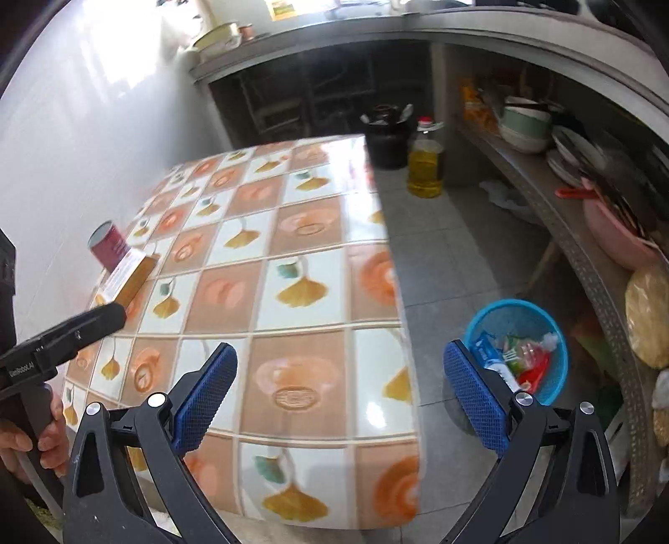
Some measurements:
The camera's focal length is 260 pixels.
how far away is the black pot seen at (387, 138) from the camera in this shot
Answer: 42.6 in
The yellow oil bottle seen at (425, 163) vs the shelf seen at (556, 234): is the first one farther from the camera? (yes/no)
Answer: Yes
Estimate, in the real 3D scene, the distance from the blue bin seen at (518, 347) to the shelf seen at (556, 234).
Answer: 11.1 in
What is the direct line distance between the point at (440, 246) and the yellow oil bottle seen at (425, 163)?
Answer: 14.2 in
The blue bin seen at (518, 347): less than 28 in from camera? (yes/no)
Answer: Yes
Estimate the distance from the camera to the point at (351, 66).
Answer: 41.2 in
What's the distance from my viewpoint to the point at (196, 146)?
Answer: 34.5 in
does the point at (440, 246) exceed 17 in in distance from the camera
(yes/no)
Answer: Yes
